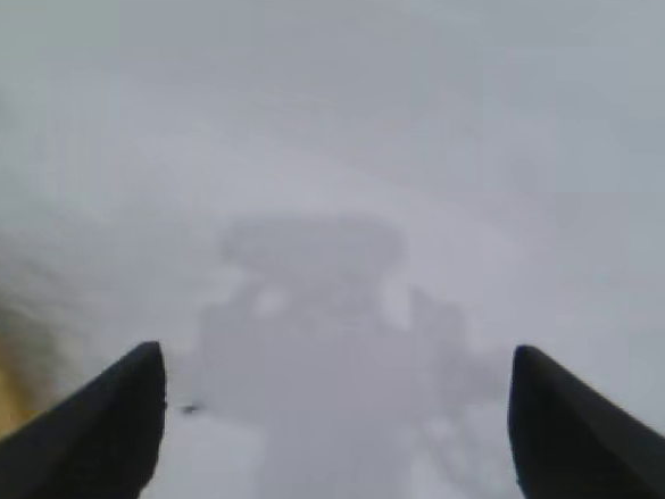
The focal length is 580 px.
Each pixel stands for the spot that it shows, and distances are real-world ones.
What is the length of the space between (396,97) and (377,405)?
5.56 inches

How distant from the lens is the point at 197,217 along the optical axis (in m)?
0.262

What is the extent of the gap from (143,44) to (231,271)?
0.375ft

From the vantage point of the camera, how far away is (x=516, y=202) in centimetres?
26.9

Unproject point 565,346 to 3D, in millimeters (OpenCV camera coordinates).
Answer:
(104, 43, 260)

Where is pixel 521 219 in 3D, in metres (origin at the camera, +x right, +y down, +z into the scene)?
(0.087, -0.014, 0.268)

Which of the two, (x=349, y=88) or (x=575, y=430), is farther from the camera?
(x=349, y=88)

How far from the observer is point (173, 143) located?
0.266 meters

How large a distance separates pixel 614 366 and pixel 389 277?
0.350 ft

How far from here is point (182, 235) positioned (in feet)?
0.854

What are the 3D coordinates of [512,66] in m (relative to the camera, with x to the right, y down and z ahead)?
(0.086, -0.088, 0.279)

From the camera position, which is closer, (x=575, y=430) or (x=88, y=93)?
(x=575, y=430)

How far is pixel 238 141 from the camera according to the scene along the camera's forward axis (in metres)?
0.268

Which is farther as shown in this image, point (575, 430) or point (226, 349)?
point (226, 349)

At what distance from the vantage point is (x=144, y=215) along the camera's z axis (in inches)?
10.29

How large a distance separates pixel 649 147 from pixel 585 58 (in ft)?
0.171

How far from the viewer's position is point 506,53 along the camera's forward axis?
0.279 metres

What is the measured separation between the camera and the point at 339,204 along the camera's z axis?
26.5cm

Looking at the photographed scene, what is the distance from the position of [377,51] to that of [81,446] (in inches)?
9.22

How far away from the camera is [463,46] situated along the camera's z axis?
27.9 cm

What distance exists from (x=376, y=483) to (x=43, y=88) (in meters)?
0.229
